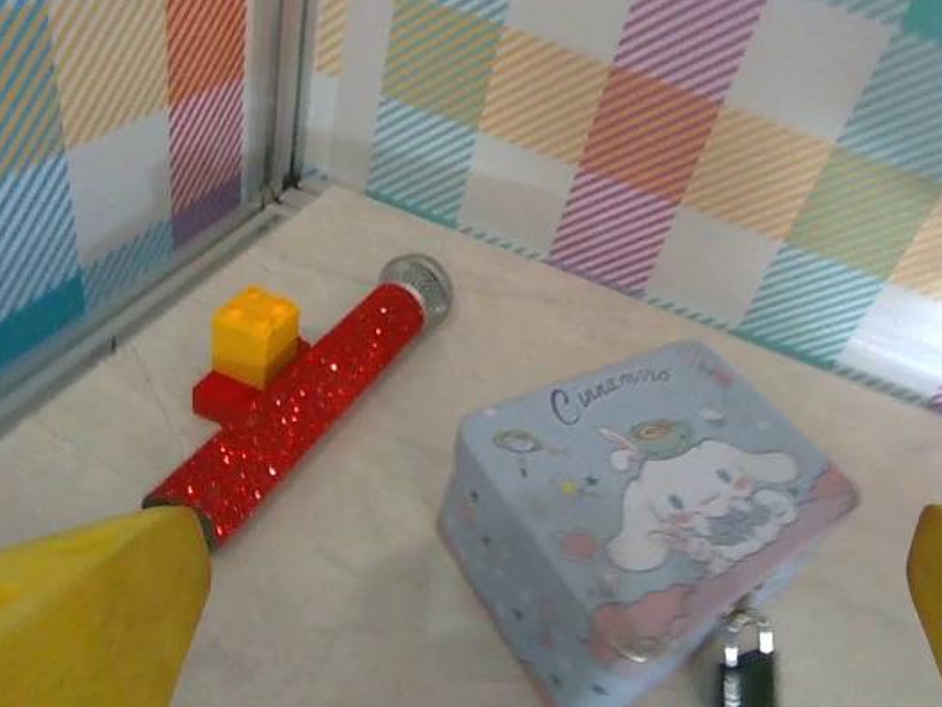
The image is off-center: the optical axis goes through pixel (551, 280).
What is the position of the padlock in cm, measured from the camera along the axes x right, y down, z forward?
Answer:
8.6, 17.5, 30.7
How is the red glitter microphone positioned relative to the gripper's fingertips? Answer with x, y, z in cm, where the camera axes are x right, y down, z forward.
Answer:
-14.4, 5.0, 22.1
